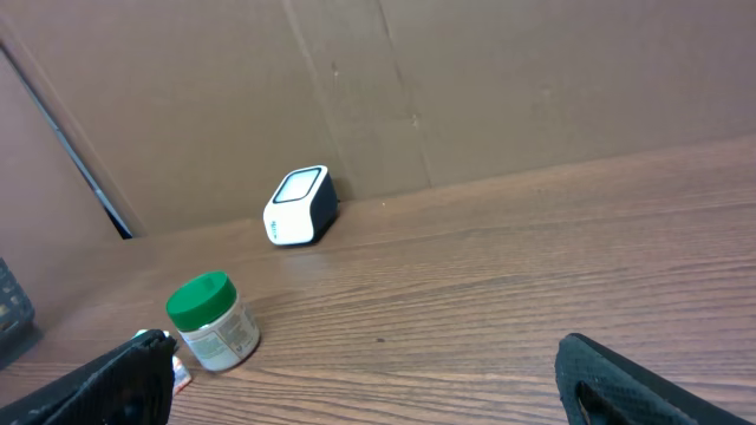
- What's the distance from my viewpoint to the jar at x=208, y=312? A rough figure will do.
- It's 0.37 metres away.
